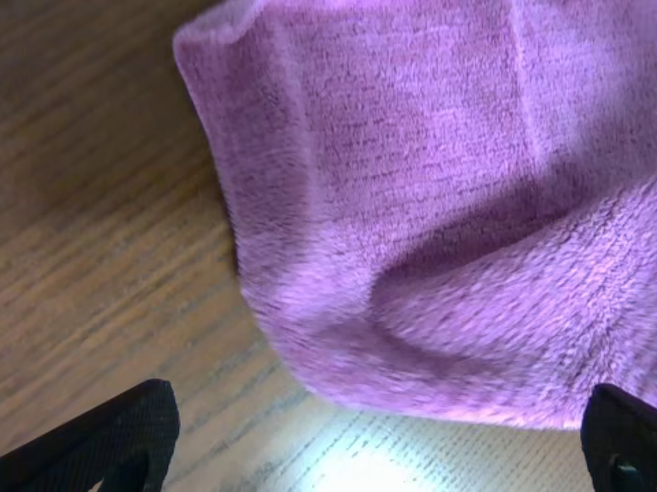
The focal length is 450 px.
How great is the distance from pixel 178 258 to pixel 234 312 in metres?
0.03

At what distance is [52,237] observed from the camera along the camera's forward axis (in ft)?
0.56

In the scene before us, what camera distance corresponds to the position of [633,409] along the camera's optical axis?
0.07 meters

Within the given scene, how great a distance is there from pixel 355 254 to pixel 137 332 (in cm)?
8.9

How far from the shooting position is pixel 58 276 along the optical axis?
0.559 ft

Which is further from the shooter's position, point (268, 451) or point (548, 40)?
point (548, 40)

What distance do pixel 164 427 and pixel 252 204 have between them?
102mm

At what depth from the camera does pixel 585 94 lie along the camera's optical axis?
0.21m

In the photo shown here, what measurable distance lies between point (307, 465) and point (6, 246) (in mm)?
140

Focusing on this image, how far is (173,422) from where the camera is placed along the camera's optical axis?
3.92 inches

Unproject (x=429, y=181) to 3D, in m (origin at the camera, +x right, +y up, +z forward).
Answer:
(0.045, 0.029, 0.197)

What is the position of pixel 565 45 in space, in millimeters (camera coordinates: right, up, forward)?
(120, 102, 213)

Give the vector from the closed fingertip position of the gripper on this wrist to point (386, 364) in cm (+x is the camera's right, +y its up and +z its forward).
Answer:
(1.5, -1.6, 8.9)

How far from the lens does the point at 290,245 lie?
185 millimetres

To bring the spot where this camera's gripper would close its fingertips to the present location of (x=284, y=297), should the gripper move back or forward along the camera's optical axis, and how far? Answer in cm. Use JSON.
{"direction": "forward", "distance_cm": 9.0}

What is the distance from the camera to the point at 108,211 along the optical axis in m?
0.17

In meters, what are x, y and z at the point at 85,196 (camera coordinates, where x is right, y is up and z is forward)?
(-0.088, 0.018, 0.172)

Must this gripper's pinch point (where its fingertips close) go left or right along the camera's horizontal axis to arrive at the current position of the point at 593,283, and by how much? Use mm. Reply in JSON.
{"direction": "right", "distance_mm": 105}

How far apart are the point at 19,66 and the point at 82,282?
0.08 m

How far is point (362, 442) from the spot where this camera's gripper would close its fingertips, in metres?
0.11

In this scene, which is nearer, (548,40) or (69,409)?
(69,409)

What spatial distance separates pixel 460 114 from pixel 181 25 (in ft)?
0.40

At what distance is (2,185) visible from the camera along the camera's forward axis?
0.17m

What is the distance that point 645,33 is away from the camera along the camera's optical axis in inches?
8.88

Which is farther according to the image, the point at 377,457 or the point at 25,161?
the point at 377,457
